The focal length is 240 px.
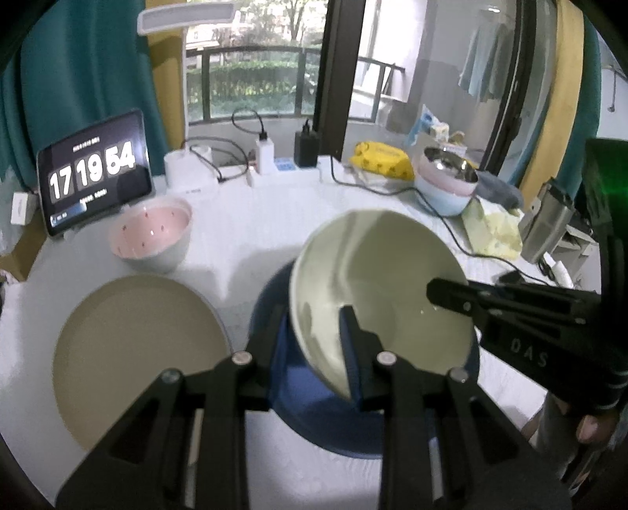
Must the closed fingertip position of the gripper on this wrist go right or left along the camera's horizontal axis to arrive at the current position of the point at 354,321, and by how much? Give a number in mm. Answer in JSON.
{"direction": "right", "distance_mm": 20}

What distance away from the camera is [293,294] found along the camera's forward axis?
109 millimetres

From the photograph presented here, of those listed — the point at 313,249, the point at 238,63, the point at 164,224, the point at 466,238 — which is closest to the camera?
the point at 313,249

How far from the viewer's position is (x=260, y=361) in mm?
79

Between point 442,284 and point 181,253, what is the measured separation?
0.267m

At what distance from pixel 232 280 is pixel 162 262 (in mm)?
85

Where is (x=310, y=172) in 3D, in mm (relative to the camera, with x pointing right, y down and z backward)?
(-2, -154, -445)

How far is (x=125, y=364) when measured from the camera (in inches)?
6.45

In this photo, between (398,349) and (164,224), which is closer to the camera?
(398,349)

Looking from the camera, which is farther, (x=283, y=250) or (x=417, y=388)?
(x=283, y=250)

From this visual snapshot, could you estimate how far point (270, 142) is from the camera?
1.277 feet

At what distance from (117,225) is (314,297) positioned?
27.1 centimetres

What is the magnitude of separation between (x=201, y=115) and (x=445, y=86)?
0.789m

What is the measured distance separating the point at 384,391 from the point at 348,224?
10.4cm

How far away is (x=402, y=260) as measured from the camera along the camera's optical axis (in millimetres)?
167

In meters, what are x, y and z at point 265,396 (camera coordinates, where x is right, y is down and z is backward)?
(-0.015, 0.045, -0.066)

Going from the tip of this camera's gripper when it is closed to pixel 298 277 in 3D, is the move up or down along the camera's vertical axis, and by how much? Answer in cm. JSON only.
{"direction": "up", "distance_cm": 2.2}

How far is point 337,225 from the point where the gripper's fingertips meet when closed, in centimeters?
5.6

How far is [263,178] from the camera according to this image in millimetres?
416

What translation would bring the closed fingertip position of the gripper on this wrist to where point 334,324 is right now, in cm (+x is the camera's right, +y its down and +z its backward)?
(1.7, 1.7, -3.9)

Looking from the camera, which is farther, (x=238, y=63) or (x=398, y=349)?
(x=238, y=63)

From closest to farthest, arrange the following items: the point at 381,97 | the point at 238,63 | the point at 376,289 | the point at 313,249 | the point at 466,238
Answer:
the point at 313,249 → the point at 376,289 → the point at 466,238 → the point at 238,63 → the point at 381,97

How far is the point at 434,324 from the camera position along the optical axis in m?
0.146

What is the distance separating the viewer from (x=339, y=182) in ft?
1.498

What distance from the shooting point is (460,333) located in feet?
0.402

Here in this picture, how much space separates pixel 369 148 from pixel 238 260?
0.355 m

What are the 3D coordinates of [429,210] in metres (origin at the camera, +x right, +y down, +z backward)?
(0.220, -0.078, -0.405)
